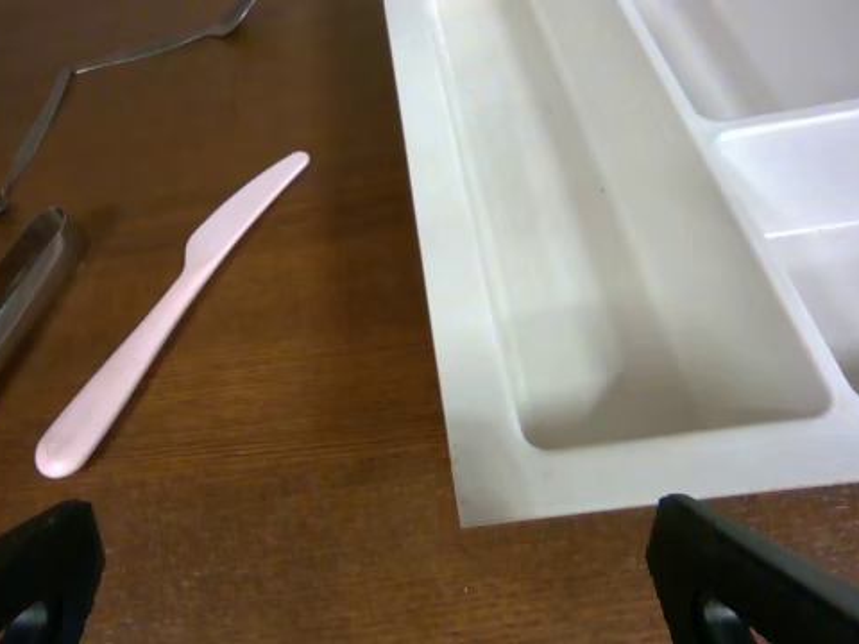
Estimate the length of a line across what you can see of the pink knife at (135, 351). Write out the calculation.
Real size ≈ 16.4 cm
Endpoints: (45, 473), (276, 163)
Apparent size = √((276 - 45)² + (473 - 163)²) = 387 px
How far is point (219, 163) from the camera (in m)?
0.289
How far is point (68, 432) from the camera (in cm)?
21.8
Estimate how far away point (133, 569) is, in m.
0.192
